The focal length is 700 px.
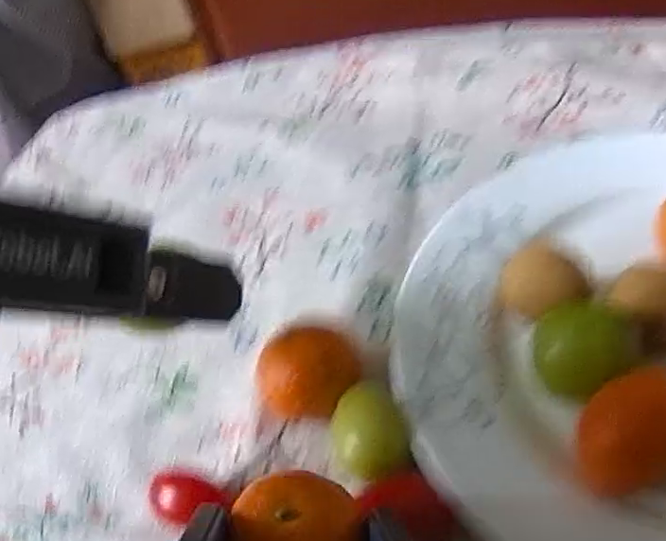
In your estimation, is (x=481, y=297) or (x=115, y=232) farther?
(x=481, y=297)

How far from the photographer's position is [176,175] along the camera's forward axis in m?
0.360

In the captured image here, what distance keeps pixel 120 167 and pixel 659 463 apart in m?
0.322

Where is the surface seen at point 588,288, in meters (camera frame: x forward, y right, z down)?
(0.204, 0.077, 0.004)

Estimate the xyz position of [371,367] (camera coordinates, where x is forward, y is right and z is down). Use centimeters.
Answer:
(23.1, 1.3, 3.2)

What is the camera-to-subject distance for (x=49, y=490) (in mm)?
223

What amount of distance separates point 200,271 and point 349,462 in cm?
8.4

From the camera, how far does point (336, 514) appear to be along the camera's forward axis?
0.127m

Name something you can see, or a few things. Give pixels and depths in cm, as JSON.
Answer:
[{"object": "flowered tablecloth", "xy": [75, 403], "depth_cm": 25.4}, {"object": "green fruit", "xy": [370, 431], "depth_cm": 19.2}]

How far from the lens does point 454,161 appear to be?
308mm

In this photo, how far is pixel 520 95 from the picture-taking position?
32.8 cm

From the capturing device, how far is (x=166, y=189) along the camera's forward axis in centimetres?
35.3

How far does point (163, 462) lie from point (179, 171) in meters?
0.184

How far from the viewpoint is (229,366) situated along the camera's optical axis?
24.9 centimetres

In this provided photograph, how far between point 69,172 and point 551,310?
30.1 cm

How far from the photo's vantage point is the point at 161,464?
8.73 inches

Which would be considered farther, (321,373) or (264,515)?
(321,373)

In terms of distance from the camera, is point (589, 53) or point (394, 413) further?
point (589, 53)
